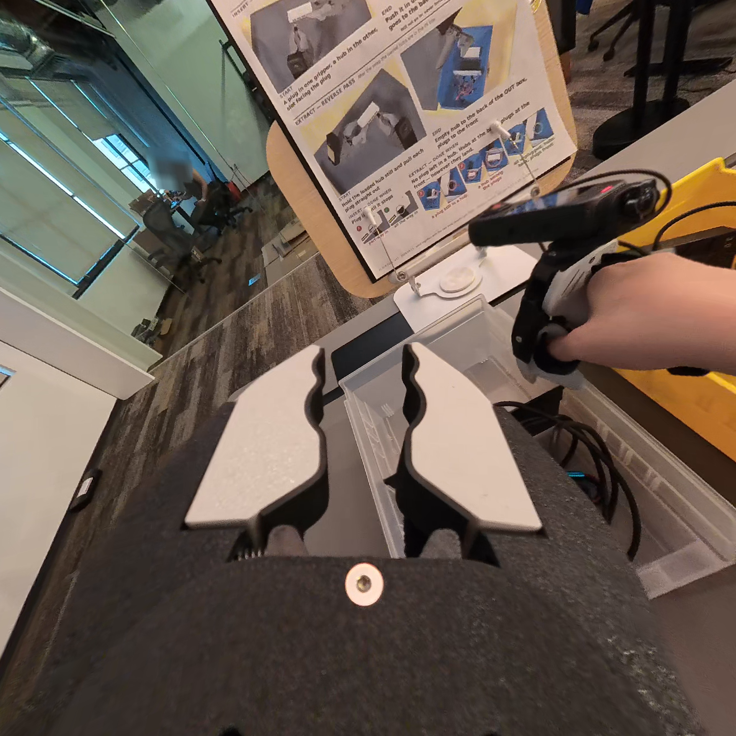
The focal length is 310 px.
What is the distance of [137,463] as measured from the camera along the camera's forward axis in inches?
85.86

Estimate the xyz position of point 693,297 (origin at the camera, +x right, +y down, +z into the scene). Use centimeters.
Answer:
(16.8, -3.6, 16.0)

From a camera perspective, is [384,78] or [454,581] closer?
[454,581]

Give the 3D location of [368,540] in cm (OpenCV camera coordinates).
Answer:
(0.1, 20.6, 36.9)

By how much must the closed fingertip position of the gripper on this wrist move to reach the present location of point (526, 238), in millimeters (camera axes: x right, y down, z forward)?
(121, -90, 90)

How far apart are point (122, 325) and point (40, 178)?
6.947 ft

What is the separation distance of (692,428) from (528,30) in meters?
0.44

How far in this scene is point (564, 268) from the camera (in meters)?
0.21

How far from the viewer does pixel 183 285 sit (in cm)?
444.6

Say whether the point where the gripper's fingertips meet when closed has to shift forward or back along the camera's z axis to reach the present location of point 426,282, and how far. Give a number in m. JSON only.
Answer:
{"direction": "forward", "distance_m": 0.447}

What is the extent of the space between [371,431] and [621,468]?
243mm

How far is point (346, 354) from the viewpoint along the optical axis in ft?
1.95

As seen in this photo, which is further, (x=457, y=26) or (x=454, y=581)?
(x=457, y=26)

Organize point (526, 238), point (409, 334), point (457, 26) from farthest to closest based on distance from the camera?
point (409, 334)
point (457, 26)
point (526, 238)

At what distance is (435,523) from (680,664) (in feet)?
1.01

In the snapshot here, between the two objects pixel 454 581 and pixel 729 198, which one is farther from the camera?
pixel 729 198

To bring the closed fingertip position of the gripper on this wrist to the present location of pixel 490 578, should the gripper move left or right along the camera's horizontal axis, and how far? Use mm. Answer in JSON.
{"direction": "right", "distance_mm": 21}

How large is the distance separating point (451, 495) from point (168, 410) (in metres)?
2.85

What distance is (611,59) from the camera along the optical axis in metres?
2.24

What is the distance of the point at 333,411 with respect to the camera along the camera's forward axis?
1.711 feet

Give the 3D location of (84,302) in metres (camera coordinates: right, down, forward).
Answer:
(-2.955, -0.680, 3.214)

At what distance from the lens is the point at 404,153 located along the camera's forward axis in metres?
0.37

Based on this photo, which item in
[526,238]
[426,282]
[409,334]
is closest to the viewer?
[526,238]

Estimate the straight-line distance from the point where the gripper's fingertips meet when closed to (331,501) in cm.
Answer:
34.2

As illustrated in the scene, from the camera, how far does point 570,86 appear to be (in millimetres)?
2301

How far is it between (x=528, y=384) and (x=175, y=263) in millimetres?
4805

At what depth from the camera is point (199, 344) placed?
9.526ft
